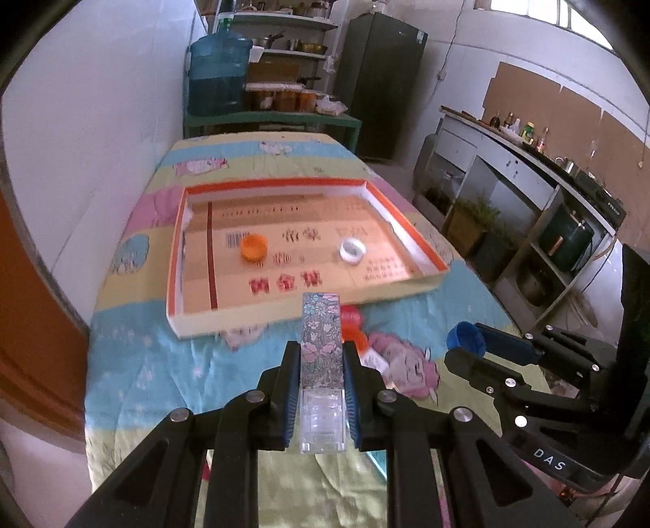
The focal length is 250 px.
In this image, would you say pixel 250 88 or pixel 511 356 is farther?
pixel 250 88

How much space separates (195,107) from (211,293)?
3.298 feet

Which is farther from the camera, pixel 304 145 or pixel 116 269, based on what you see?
pixel 304 145

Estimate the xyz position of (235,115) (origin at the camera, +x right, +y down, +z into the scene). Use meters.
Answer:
(-0.357, -0.696, 0.812)

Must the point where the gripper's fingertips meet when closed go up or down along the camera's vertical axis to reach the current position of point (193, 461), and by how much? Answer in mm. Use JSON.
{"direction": "down", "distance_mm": 20}

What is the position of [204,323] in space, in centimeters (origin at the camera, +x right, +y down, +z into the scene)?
(-9.6, 3.2, 18.6)

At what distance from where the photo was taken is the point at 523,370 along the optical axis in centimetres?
22.4

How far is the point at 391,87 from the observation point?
164.0 centimetres

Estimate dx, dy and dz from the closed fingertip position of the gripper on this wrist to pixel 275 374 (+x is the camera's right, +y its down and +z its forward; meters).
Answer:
(-0.019, 0.002, -0.035)

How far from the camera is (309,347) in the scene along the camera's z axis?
11.4cm

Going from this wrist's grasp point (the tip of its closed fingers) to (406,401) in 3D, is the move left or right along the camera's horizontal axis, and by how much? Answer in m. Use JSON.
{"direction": "right", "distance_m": 0.030}

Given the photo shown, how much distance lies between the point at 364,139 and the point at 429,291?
7.147 ft

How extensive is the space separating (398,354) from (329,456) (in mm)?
113

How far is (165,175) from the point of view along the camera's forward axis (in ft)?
1.29

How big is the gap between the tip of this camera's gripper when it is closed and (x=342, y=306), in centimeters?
10.6

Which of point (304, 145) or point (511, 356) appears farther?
point (304, 145)

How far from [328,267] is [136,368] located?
0.22 m

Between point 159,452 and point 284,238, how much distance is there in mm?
268

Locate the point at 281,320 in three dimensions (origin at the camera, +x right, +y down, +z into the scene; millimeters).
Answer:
(-36, 32, 221)

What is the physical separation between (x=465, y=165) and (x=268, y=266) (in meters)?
1.41

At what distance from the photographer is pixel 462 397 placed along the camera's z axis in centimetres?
19.6

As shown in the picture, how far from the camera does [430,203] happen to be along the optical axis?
1.50 meters

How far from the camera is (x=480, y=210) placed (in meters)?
1.20

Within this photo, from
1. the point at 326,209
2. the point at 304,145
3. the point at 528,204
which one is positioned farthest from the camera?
the point at 528,204

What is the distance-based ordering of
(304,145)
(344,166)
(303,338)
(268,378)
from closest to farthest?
(268,378)
(303,338)
(344,166)
(304,145)

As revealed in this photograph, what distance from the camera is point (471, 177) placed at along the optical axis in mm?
1153

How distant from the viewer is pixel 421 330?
0.801ft
